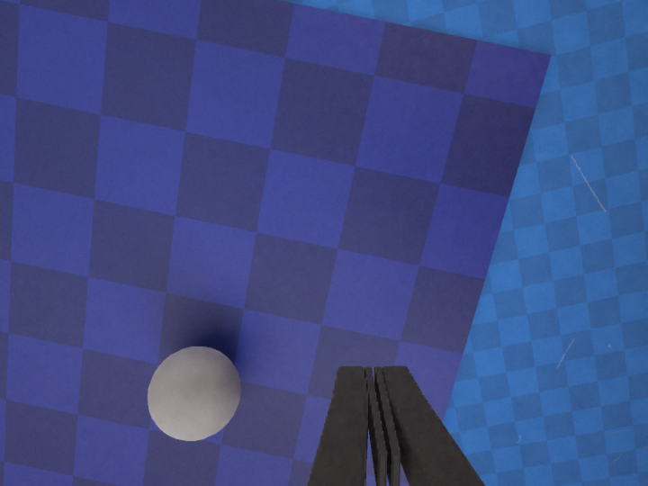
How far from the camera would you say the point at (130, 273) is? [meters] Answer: 0.217
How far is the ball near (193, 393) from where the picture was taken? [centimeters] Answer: 18.6
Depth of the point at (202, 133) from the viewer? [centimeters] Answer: 20.0
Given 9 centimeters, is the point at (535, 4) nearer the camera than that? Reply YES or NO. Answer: NO
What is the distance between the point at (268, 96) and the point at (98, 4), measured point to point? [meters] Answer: 0.085
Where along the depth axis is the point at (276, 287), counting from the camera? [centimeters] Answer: 21.5
